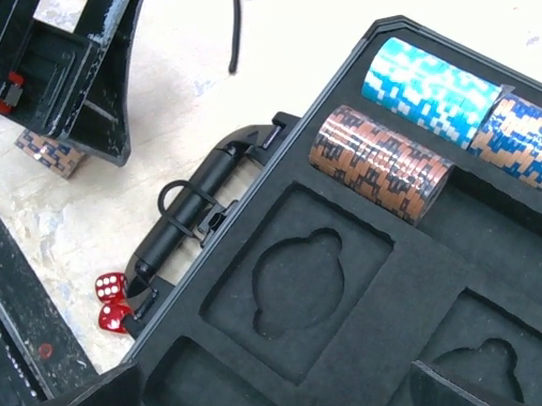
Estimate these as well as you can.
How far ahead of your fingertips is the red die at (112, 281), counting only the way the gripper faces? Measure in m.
0.127
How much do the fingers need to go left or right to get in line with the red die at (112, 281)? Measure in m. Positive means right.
-0.106
